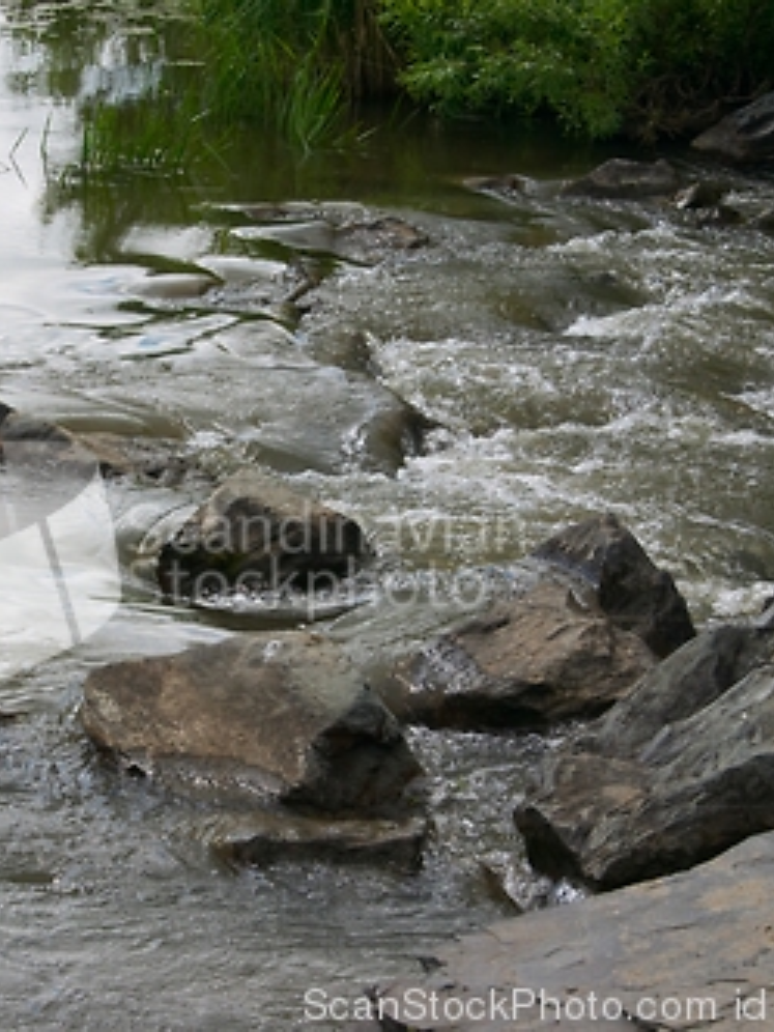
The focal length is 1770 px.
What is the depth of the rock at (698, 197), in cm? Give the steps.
Edge pixels: (674, 198), (728, 191)
Real span ≈ 32.6 cm
Span in pixels = √((728 - 674)² + (198 - 191)²) = 54 px
Distance from the camera = focal length · real span / span in pixels = 1770 · 32.6 / 54 = 1068.6 cm
